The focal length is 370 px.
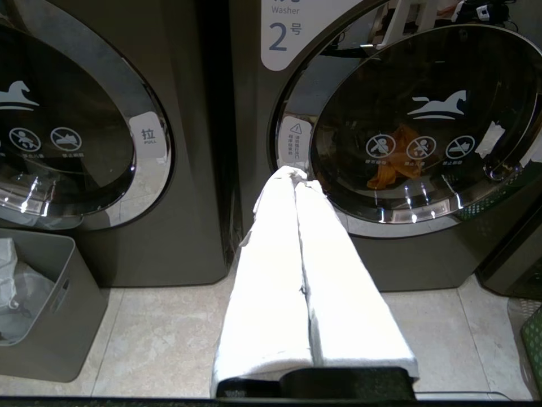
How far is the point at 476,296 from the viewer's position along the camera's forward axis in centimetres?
113.0

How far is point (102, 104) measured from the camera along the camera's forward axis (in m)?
0.632

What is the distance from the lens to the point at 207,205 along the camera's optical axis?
2.853 feet

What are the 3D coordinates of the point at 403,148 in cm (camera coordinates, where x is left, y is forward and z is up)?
(-25.0, 70.9, 10.4)

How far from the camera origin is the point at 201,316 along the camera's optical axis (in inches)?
41.93

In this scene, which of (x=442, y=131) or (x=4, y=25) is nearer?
(x=4, y=25)

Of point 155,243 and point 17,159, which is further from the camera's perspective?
point 155,243

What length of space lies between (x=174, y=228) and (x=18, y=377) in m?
0.580

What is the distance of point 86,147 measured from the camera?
2.295 ft

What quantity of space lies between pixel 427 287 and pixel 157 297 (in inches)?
31.87

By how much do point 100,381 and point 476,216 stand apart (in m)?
1.015

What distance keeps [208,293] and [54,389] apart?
458 millimetres

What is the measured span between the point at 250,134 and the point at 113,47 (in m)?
0.267

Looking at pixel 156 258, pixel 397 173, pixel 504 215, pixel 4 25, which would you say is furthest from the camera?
pixel 156 258

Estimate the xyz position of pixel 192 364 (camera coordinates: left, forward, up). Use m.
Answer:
(0.209, 0.975, -0.429)

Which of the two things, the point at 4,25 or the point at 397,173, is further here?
the point at 397,173

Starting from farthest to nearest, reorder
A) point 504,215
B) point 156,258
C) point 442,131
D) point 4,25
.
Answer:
1. point 156,258
2. point 504,215
3. point 442,131
4. point 4,25

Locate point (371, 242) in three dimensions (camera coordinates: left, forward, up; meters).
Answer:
(-0.248, 0.926, -0.097)

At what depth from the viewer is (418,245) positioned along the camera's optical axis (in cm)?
94.3

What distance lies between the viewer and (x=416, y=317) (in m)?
1.079

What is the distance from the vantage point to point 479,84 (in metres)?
0.617

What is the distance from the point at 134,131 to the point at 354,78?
0.398 metres

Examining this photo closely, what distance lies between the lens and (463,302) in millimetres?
1117
